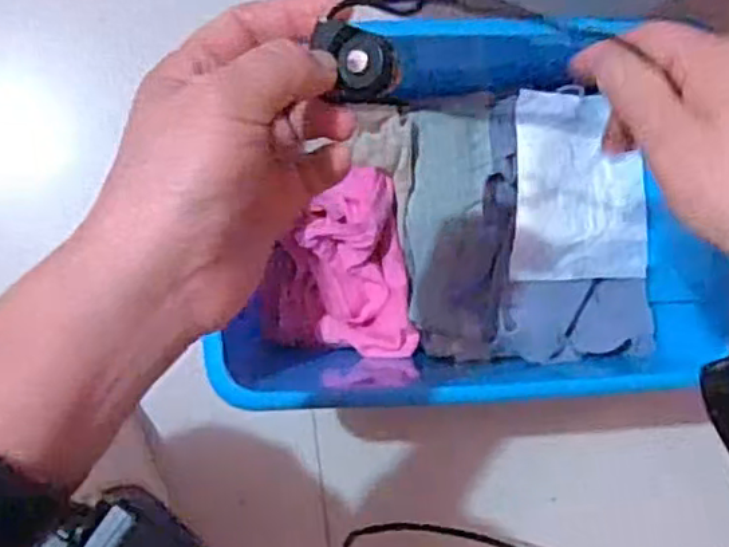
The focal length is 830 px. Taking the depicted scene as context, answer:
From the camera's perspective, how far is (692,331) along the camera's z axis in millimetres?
550

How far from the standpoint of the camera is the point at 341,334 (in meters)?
0.601

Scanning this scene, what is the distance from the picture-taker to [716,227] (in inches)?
11.57

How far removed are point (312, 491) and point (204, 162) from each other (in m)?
0.457

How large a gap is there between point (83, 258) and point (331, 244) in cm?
35.8

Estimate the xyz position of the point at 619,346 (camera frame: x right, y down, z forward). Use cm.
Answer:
(17.1, 4.9, 56.1)

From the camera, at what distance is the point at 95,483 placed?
1.765 feet

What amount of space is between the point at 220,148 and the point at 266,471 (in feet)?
1.452

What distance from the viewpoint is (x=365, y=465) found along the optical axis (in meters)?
0.674

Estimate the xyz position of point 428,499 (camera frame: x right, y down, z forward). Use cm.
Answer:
(5.1, 18.5, 67.9)

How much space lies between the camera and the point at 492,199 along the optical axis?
557 millimetres

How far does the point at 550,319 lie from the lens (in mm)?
556

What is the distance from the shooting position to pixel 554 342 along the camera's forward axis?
0.549 meters

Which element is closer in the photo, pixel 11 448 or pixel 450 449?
pixel 11 448

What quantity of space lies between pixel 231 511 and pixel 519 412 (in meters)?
0.246

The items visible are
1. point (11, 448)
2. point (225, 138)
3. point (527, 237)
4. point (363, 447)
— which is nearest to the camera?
point (11, 448)

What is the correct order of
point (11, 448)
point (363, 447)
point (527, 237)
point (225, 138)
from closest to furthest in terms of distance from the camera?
point (11, 448), point (225, 138), point (527, 237), point (363, 447)

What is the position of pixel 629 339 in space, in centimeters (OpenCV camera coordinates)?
(17.8, 4.5, 56.3)

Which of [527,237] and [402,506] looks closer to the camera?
[527,237]

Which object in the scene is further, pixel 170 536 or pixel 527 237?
pixel 527 237

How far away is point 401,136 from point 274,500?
0.301 m

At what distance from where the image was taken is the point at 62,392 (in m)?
0.245

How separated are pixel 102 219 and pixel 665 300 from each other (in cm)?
41.9
